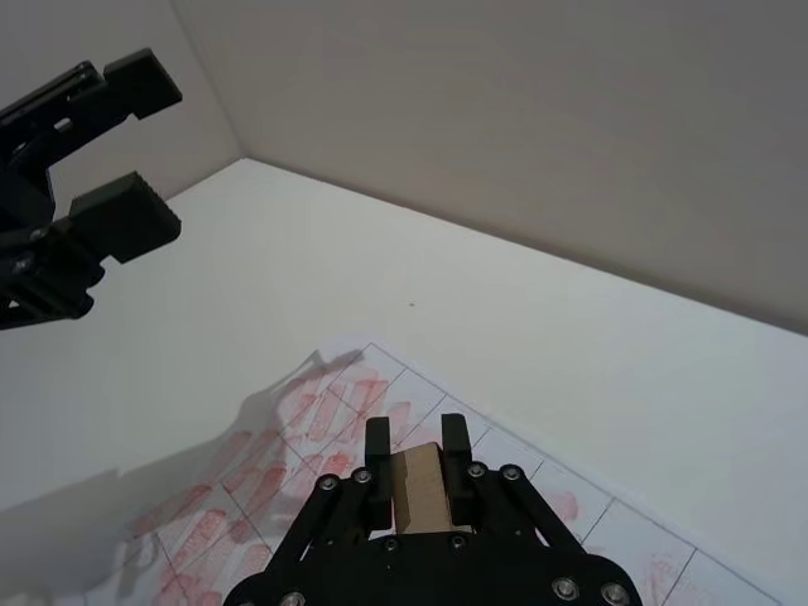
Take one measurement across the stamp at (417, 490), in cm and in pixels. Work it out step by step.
Actual span ≈ 1.5 cm
Edge pixels: (394, 496), (445, 485)
Span in pixels = √((445 − 394)² + (496 − 485)²) = 52 px
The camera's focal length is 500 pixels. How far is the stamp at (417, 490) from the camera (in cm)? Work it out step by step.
Distance = focal length × actual span / span in pixels = 500 × 1.5 / 52 = 14.4 cm
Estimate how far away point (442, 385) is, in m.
0.268
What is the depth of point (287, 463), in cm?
26.7
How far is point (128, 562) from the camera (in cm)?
26.2
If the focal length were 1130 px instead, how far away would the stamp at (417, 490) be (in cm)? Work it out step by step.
Distance = focal length × actual span / span in pixels = 1130 × 1.5 / 52 = 32.6 cm
